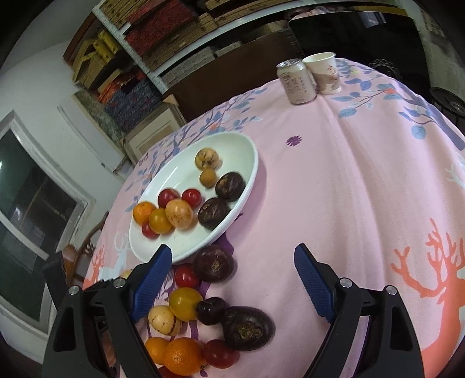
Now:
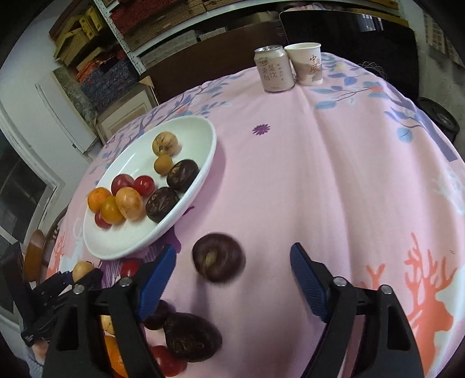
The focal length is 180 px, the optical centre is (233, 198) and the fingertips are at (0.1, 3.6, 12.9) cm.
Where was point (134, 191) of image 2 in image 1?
[184, 202]
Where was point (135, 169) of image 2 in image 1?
[176, 183]
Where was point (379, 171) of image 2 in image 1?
[398, 168]
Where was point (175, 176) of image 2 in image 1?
[224, 187]
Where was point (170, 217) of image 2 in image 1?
[224, 223]
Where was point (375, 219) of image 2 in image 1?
[398, 210]
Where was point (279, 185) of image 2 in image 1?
[316, 189]
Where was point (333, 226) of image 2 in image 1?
[365, 219]
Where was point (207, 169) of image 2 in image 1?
[253, 180]
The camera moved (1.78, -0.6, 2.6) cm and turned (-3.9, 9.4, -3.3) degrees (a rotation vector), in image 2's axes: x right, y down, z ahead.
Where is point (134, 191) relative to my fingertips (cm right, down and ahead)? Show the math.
In image 1: (184, 202)
Lens distortion: too large to triangulate
Estimated depth: about 19.4 cm
Right of the camera: about -12.1 cm
Down from the camera: about -0.9 cm
Offset = (right, down, depth) - fingertips = (-12.1, -0.9, 19.4) - (0.1, 3.6, 12.9) = (-12.2, -4.5, 6.5) cm
Would closing now pinch that exact spot? no
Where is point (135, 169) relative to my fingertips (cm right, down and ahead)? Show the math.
In image 1: (176, 183)
Lens distortion: too large to triangulate
Estimated depth: about 29.5 cm
Right of the camera: about -18.2 cm
Down from the camera: about -5.5 cm
Offset = (right, down, depth) - fingertips = (-18.2, -5.5, 29.5) - (0.1, 3.6, 12.9) = (-18.3, -9.1, 16.6) cm
Would closing now pinch that exact spot? no
